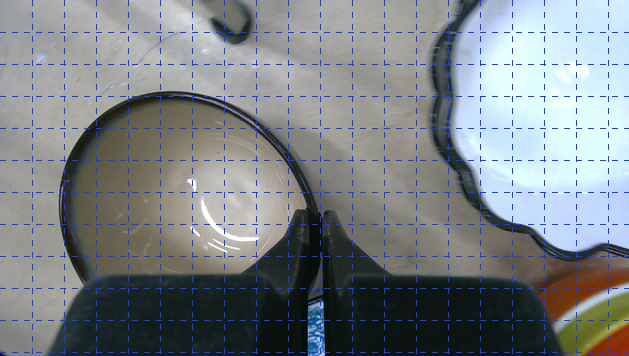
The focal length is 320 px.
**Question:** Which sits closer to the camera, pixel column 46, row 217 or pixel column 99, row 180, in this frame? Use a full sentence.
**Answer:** Of the two, pixel column 46, row 217 and pixel column 99, row 180, the one nearest the camera is pixel column 99, row 180.

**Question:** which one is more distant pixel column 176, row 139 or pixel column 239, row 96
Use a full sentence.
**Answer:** Of pixel column 176, row 139 and pixel column 239, row 96, the more distant from the viewpoint is pixel column 239, row 96.

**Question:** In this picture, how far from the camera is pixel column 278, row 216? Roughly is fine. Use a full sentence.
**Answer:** Pixel column 278, row 216 has a depth from the camera of 19 centimetres.

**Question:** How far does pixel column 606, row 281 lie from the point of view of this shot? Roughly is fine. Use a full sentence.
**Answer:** Relative to the camera, pixel column 606, row 281 sits at a depth of 15 centimetres.

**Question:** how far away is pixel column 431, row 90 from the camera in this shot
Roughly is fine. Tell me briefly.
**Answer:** The depth of pixel column 431, row 90 is 18 centimetres.

